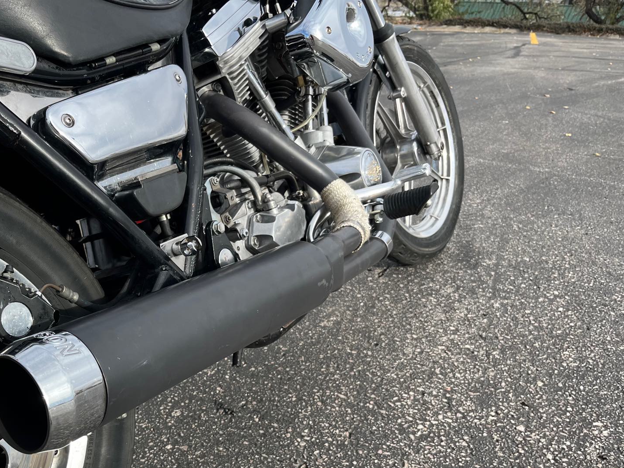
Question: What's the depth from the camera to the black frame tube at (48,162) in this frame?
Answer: 1104 mm

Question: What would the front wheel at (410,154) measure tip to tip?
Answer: 549 mm

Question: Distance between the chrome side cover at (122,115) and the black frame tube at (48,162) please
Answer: 145 mm

